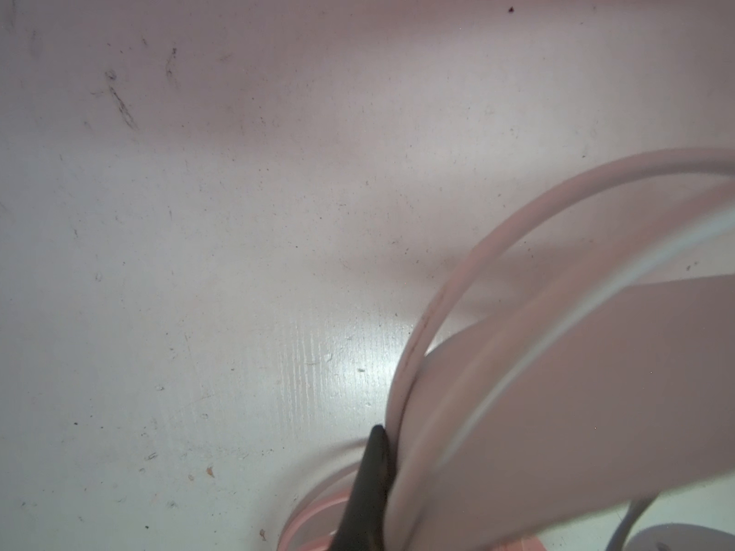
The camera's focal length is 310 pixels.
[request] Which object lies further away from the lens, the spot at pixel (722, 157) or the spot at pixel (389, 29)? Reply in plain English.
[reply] The spot at pixel (722, 157).
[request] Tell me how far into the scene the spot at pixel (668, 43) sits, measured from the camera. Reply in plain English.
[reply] About 0.14 m.
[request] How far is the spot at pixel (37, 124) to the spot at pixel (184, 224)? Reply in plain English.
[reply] Roughly 0.07 m in a straight line.
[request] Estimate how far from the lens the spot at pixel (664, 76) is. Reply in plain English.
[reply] About 0.15 m from the camera.
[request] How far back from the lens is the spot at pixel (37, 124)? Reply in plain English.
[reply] Roughly 0.15 m from the viewpoint.
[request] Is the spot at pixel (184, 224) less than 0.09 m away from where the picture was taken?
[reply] Nope.
